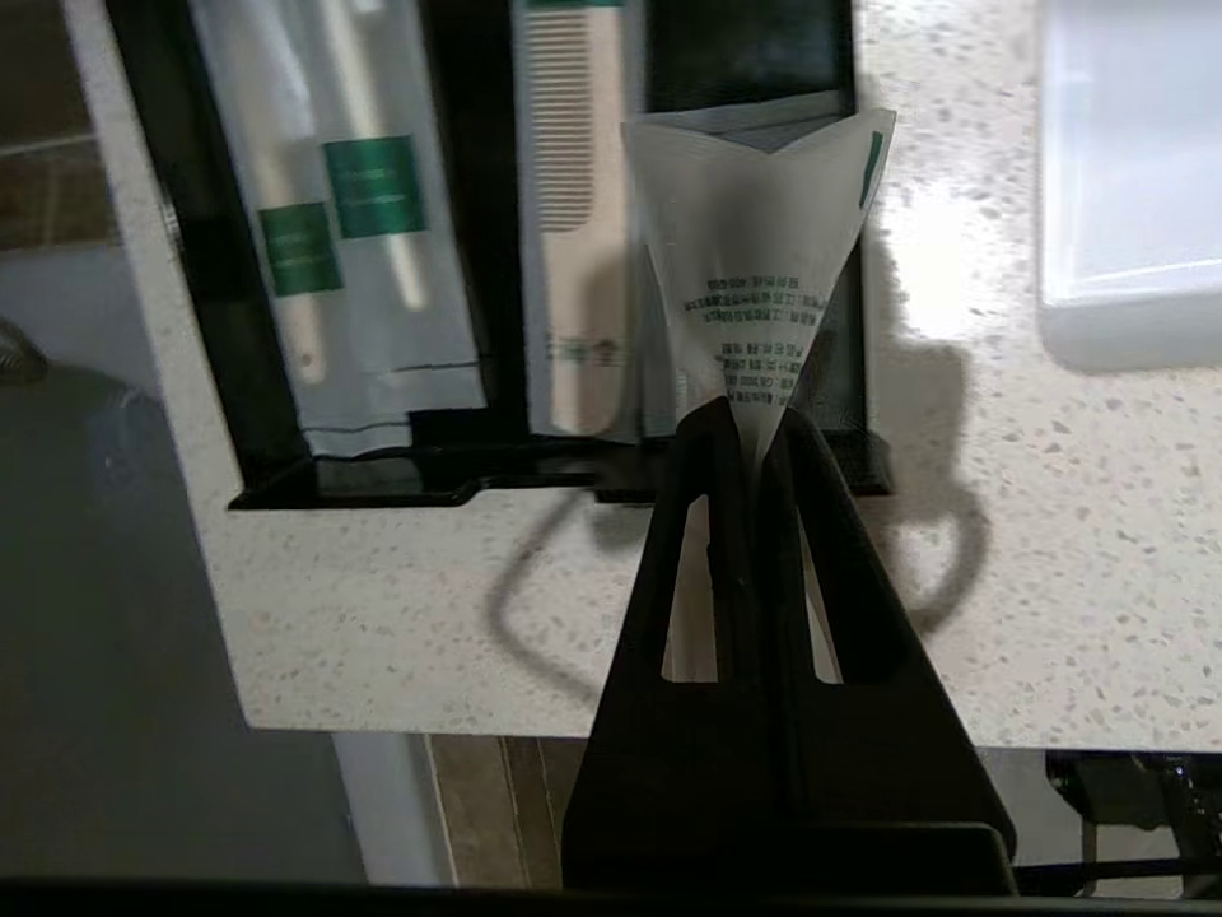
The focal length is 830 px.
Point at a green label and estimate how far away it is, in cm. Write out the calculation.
Location: (367, 163)
Edge pixels: (366, 139), (383, 233)
Size in pixels = √((383 − 366)² + (233 − 139)²) = 96 px
Actual size ≈ 2.8 cm
Depth = focal length × actual size ÷ size in pixels = 830 × 2.8 ÷ 96 = 24.2 cm
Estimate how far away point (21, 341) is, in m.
0.60
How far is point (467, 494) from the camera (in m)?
0.27
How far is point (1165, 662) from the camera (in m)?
0.27
